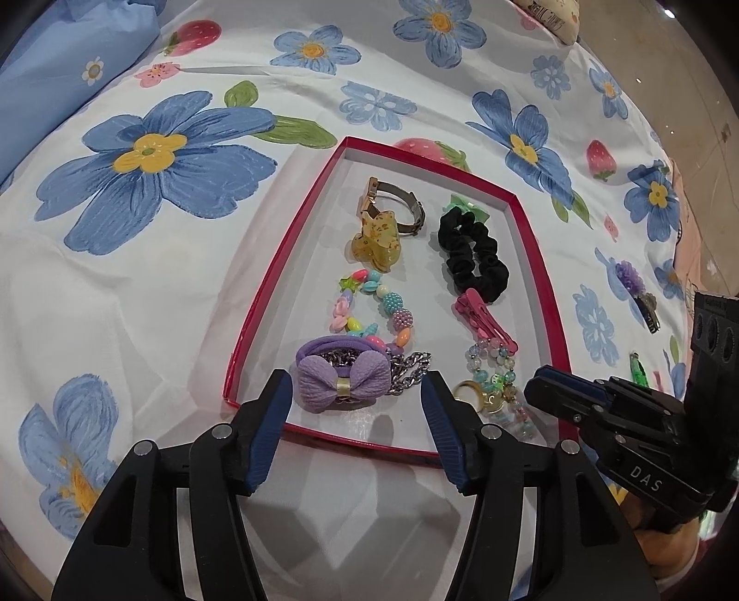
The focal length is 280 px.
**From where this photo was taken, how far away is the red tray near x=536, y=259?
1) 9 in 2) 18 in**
1)

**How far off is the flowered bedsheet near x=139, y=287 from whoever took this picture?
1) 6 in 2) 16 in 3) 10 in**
1)

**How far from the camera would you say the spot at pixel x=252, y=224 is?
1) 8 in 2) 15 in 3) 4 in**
1)

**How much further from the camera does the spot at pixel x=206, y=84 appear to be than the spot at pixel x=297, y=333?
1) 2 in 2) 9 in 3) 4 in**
3)

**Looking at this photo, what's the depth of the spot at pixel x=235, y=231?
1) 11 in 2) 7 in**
2)

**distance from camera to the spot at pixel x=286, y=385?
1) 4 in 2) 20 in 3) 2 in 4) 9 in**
1)

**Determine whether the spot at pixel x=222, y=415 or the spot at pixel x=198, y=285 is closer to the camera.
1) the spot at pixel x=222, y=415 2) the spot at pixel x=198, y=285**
1)

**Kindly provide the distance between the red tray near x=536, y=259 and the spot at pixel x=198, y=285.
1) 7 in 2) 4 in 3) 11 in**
3)

